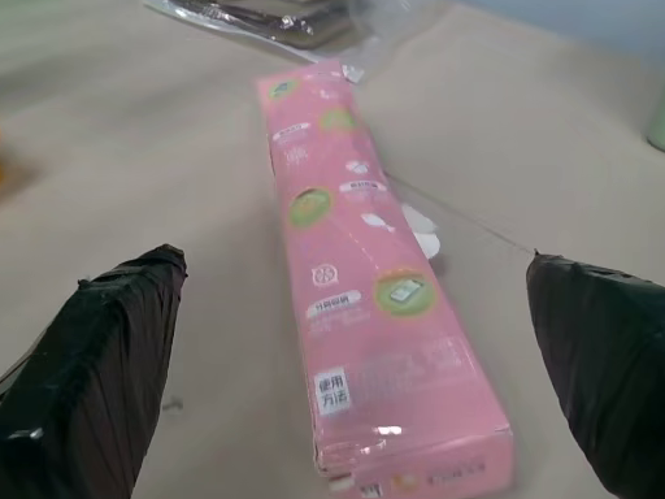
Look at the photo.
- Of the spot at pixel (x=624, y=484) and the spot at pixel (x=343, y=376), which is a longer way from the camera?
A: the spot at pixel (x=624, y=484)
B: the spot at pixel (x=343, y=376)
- B
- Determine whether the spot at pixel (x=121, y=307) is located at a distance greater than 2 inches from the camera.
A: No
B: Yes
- B
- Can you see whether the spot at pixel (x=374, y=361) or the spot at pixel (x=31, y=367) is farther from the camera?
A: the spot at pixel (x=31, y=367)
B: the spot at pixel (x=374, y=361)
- B
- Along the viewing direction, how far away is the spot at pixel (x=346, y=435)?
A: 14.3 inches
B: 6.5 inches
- B
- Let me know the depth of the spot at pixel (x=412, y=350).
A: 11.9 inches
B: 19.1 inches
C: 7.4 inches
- C
